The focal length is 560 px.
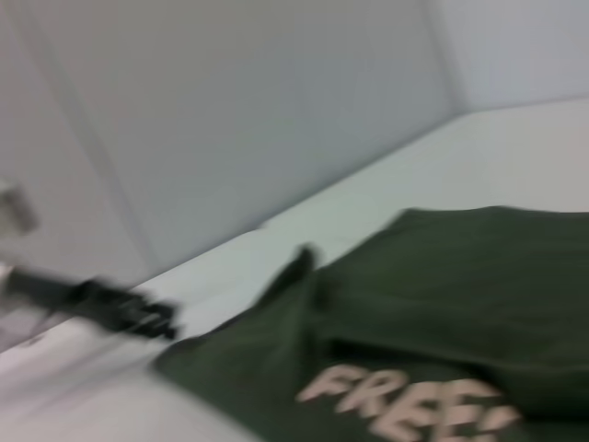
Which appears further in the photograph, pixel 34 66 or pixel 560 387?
pixel 34 66

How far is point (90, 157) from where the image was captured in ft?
2.612

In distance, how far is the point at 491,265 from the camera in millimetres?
532

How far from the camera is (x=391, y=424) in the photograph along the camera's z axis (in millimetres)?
361

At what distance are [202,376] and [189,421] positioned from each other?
55mm

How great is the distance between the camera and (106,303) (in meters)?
0.574

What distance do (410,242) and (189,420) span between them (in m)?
0.320

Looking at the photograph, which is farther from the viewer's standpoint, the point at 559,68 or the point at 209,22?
the point at 559,68

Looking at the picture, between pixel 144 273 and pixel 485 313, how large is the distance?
55.4 centimetres

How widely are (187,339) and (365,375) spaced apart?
24.3cm

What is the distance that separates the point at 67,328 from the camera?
758 mm

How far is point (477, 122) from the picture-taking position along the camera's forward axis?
3.706ft

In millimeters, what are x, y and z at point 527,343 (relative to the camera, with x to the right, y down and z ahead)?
(163, 86, 402)

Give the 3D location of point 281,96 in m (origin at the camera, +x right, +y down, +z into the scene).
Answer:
(-0.033, -0.220, 0.973)

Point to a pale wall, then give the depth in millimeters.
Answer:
(230,110), 917 millimeters

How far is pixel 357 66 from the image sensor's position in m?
1.066

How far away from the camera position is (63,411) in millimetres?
541

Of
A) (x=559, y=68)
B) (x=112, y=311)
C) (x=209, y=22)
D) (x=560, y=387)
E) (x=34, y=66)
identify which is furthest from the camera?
(x=559, y=68)
